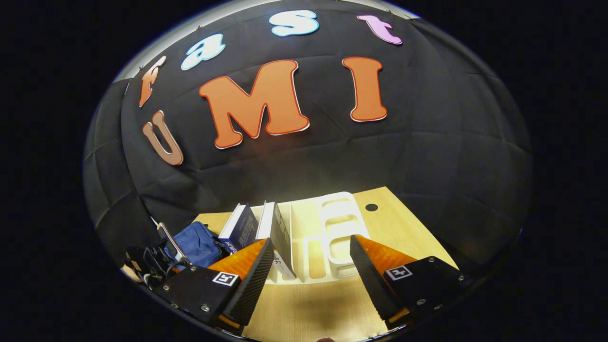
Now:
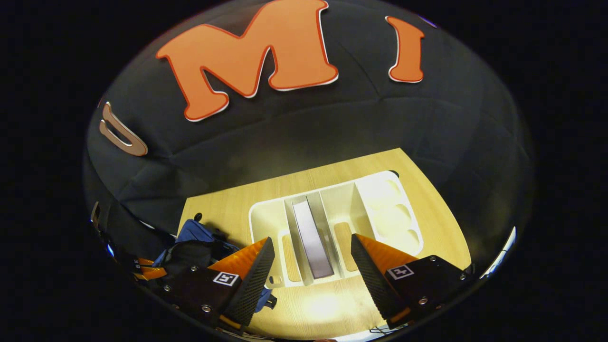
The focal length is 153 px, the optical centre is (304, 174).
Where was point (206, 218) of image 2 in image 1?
[211, 229]
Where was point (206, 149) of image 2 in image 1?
[225, 174]
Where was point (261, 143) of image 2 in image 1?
[260, 174]
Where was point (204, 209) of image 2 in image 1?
[211, 222]
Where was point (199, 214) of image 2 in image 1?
[207, 223]
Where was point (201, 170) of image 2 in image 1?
[218, 188]
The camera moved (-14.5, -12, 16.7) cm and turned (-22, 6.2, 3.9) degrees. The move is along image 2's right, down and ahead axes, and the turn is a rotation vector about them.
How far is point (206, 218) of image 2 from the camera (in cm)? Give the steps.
Same point in image 1: (211, 229)
Lens distortion: too large to triangulate
Depth ≈ 51.4 cm
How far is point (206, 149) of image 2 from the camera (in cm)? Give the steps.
Same point in image 1: (225, 174)
Lens distortion: too large to triangulate
Depth ≈ 36.9 cm
